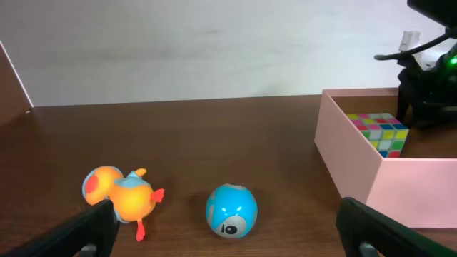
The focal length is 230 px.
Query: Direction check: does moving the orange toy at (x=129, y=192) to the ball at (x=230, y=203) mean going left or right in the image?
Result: right
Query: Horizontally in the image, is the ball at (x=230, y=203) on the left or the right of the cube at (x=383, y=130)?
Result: left
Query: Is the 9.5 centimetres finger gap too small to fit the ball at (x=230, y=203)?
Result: No.
